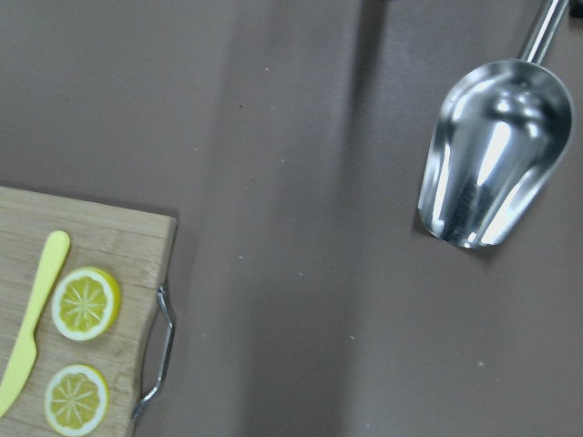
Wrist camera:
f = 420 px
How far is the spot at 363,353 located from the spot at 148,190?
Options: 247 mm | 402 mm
247 mm
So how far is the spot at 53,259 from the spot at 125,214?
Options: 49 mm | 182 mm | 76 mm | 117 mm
76 mm
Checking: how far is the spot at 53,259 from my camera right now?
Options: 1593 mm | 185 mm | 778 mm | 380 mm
380 mm
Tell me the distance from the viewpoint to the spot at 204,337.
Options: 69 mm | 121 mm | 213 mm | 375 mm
375 mm
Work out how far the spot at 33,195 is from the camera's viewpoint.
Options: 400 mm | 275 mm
400 mm
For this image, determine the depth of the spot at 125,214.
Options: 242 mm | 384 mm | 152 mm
384 mm
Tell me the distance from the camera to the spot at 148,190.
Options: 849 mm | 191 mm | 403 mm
403 mm
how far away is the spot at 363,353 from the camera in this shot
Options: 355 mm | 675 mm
355 mm
